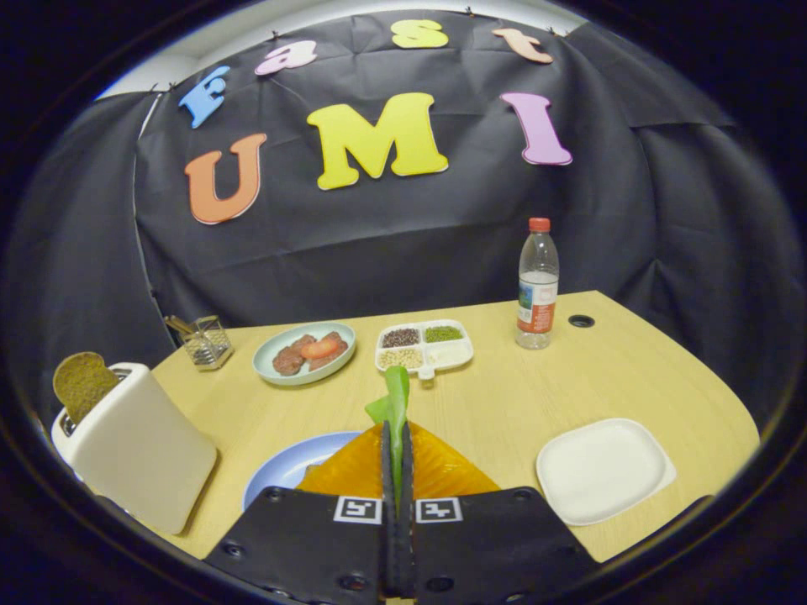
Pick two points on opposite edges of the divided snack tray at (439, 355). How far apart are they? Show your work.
True size: about 16.2 cm
Edge pixels: (375, 355), (472, 345)
Size in the image = sqrt((472 - 375)^2 + (355 - 345)^2) = 98 px
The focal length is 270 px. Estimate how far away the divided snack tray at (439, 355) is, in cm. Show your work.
Depth = focal length * true size / size in the image = 270 * 16.2 / 98 = 44.6 cm
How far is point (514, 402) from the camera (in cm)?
30.5
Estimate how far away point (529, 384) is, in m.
0.332
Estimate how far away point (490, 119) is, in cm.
53.1
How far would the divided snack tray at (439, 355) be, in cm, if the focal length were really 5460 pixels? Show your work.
Depth = focal length * true size / size in the image = 5460 * 16.2 / 98 = 902.6 cm
